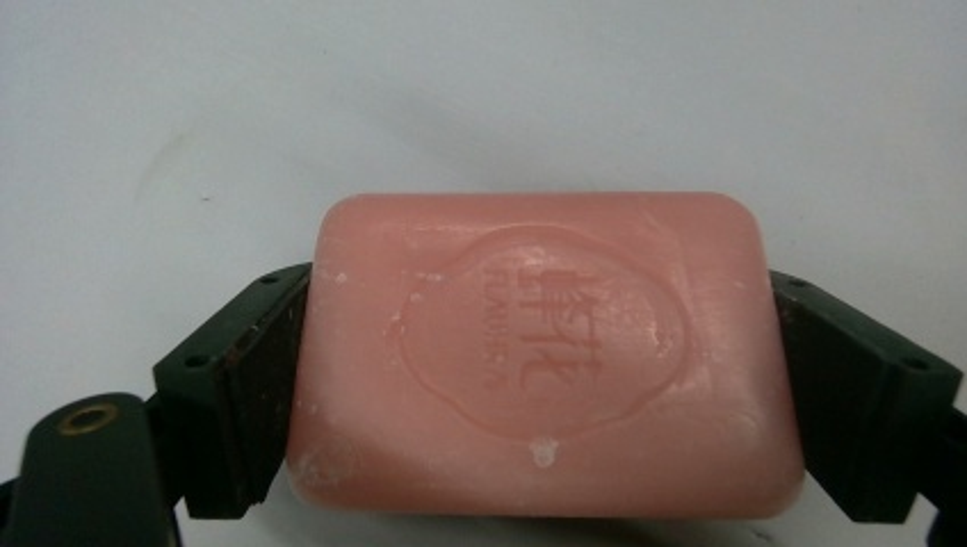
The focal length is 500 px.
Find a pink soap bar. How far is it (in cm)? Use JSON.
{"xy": [541, 365], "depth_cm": 7.3}
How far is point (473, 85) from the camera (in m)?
0.131
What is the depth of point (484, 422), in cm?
7.1
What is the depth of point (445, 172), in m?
0.122
